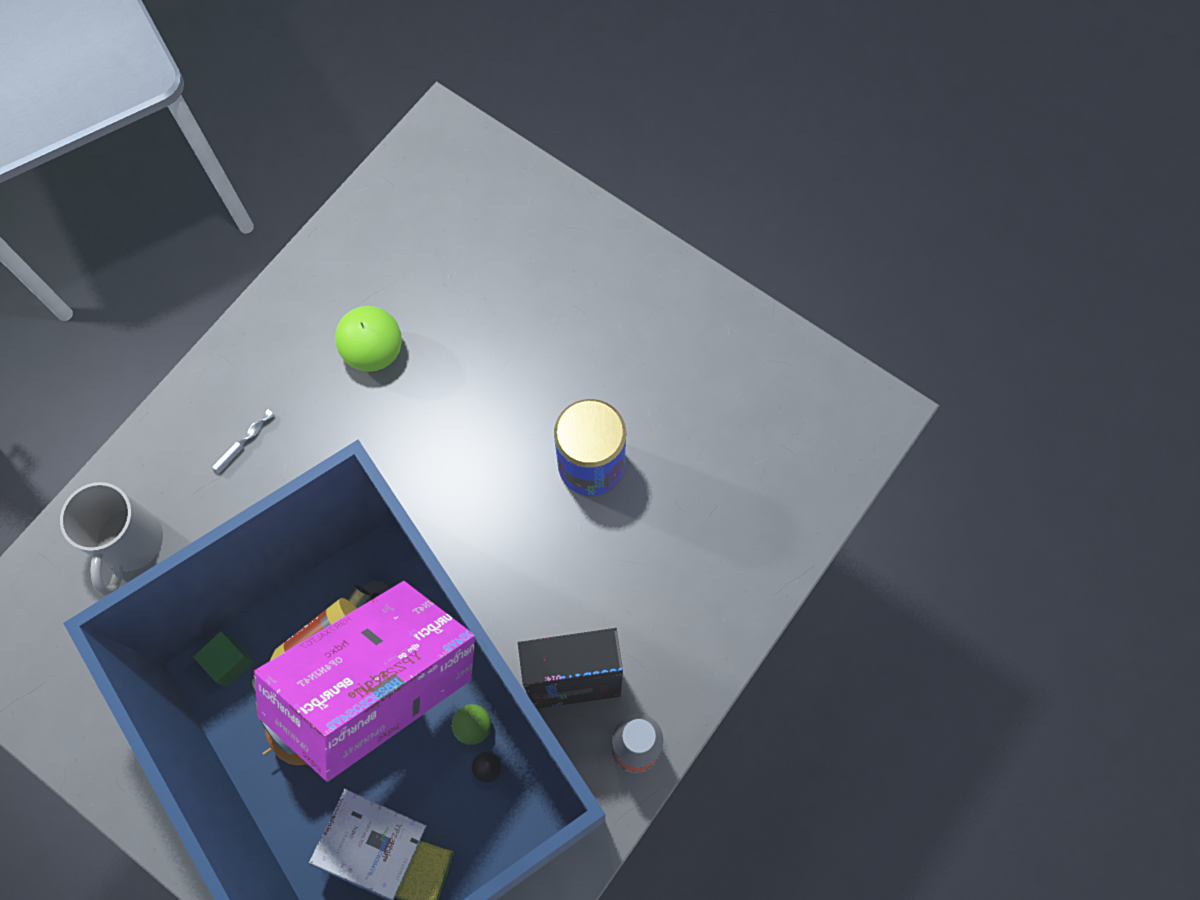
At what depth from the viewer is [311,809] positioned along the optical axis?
3.953ft

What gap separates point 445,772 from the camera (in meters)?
1.216

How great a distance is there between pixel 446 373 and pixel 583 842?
0.529 m

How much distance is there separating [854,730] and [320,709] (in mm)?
1301

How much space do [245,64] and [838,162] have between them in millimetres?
1233

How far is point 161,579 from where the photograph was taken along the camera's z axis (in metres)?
1.070

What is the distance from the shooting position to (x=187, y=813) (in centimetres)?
101.0

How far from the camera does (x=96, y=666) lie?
3.397ft

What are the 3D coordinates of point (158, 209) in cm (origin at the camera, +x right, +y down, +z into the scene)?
(-87.3, -47.6, 237.2)

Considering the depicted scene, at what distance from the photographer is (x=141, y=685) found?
43.97 inches

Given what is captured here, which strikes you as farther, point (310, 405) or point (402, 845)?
point (310, 405)

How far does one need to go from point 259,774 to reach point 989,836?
4.243ft

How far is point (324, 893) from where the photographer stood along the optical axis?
1.179 metres

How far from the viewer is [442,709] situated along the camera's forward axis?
4.055 feet

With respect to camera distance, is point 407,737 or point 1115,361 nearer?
point 407,737

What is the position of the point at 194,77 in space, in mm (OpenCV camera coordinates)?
(-836, -768, 2471)

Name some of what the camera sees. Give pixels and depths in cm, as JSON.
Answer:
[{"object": "ball", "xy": [471, 724], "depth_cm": 119.2}]
